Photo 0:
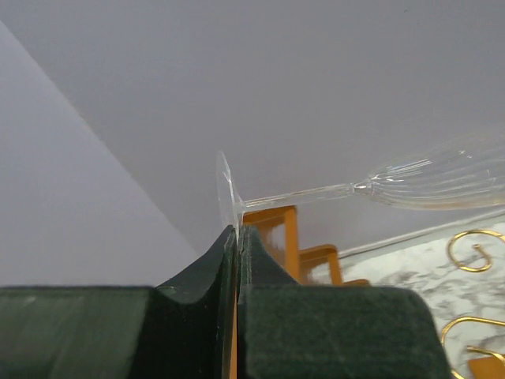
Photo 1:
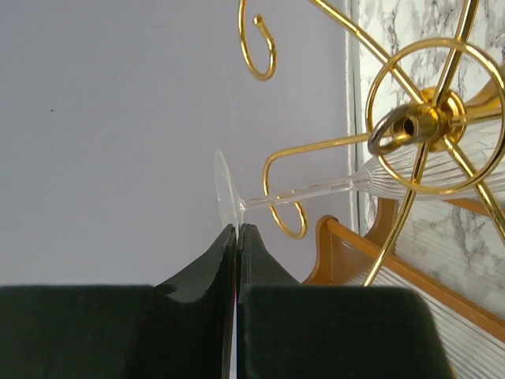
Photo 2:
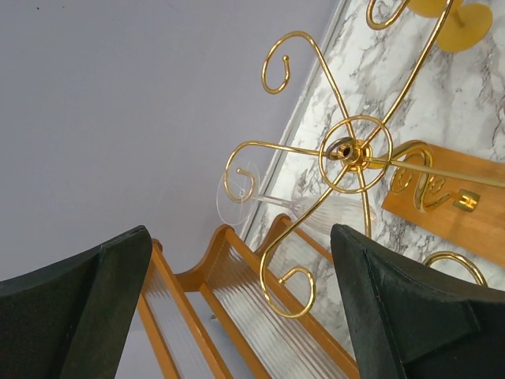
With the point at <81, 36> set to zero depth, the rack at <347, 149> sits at -229 millimeters.
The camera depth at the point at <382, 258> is 100 millimeters.
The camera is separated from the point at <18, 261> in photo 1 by 440 millimeters.
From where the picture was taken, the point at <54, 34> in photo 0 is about 488 millimeters away.
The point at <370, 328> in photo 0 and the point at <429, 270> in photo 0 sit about 749 millimeters from each other.
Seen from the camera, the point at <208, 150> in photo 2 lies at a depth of 642 millimeters.
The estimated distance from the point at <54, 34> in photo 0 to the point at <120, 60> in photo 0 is 103 millimeters.
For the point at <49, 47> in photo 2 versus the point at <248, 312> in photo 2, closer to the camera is the point at <49, 47> in photo 2.
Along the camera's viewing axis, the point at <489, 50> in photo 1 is 364 millimeters out.
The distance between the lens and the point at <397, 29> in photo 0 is 491 millimeters.
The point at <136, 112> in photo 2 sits 530 millimeters from the camera.
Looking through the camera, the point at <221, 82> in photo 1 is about 500 millimeters away.
